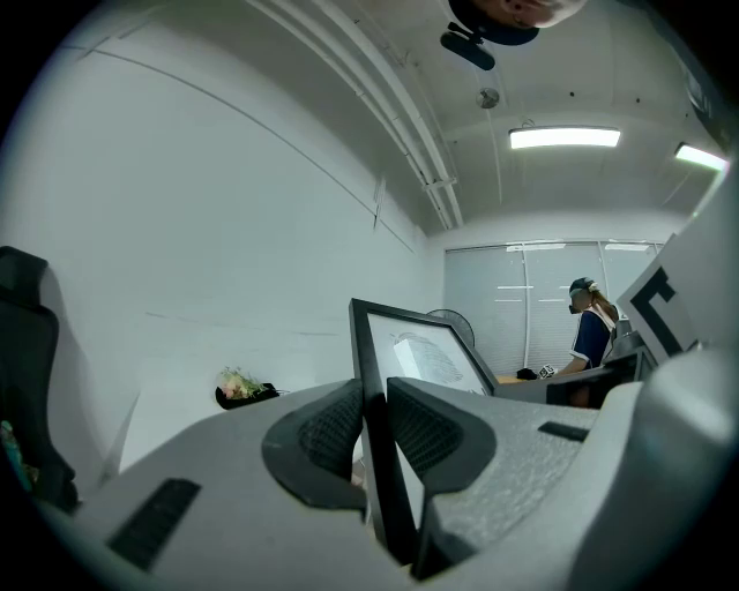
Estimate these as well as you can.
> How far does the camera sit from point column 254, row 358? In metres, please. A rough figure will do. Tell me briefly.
Somewhere near 0.7m.
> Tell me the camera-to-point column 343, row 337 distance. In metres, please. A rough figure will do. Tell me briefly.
About 1.2m.
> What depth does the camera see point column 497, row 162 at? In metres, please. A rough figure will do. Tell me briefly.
Approximately 1.4m.
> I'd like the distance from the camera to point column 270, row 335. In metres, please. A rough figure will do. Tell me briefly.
About 0.8m.
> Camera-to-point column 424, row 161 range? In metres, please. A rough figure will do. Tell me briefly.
1.4m.
